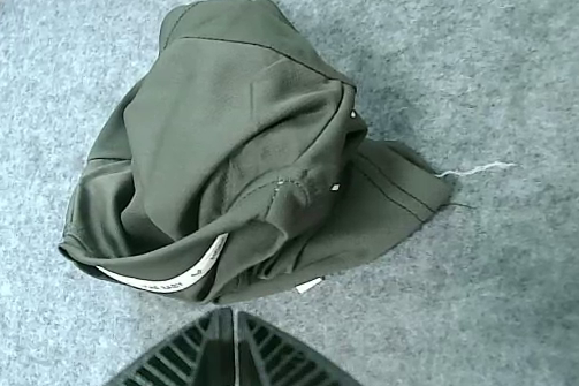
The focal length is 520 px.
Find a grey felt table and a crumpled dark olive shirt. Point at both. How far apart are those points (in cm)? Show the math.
Grey felt table: at (541, 301), depth ≈ 21.0 cm
Crumpled dark olive shirt: at (230, 163), depth ≈ 20.2 cm
Difference across the image ≈ 13.6 cm
Depth difference = 21.0 - 20.2 = 0.8 cm
Total distance = √(difference across the image² + depth difference²) = √(13.6² + 0.8²) = 13.6 cm
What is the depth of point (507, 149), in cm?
22.8
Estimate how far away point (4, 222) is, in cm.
36.3
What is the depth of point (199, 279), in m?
0.226
